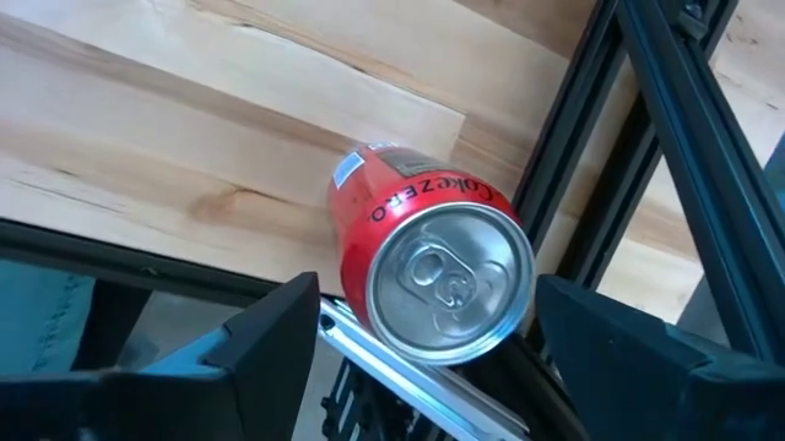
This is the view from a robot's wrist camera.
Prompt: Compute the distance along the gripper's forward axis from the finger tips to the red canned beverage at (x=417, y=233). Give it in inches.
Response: Roughly 0.5 in ahead of the tips.

